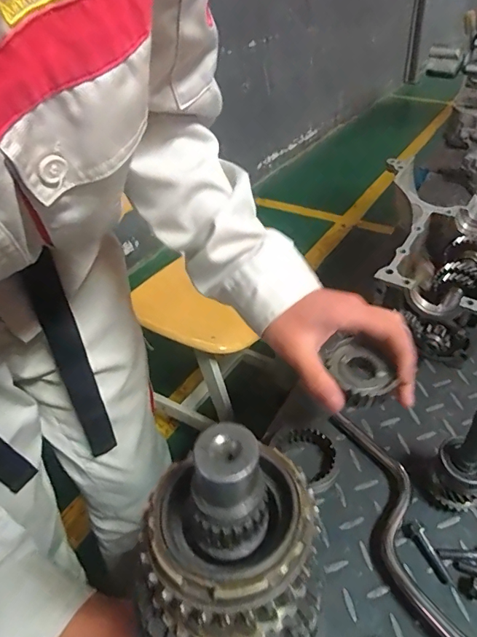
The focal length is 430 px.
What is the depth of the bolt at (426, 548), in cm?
35.7
